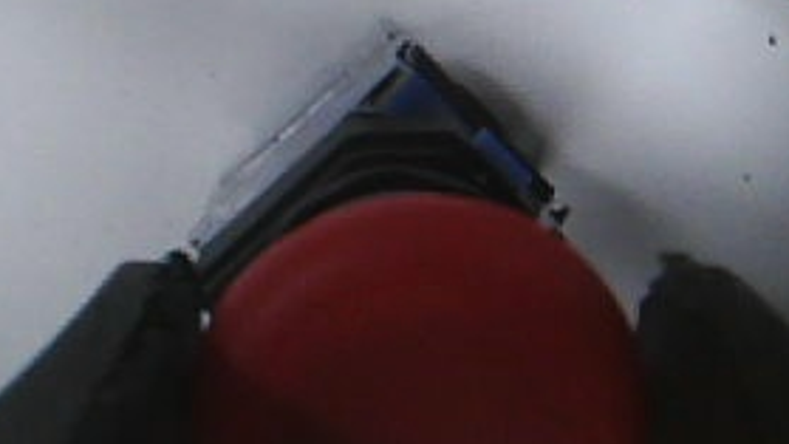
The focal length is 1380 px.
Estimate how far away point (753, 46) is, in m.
0.187
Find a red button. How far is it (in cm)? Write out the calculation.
Pixel: (422, 408)
Opposite edges: (196, 422), (640, 422)
Size in pixels = 640 - 196 = 444 px
Actual size: about 3.7 cm
Distance = focal length * actual size / size in pixels = 1380 * 3.7 / 444 = 11.5 cm
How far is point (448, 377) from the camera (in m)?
0.113
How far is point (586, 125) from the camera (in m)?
0.187
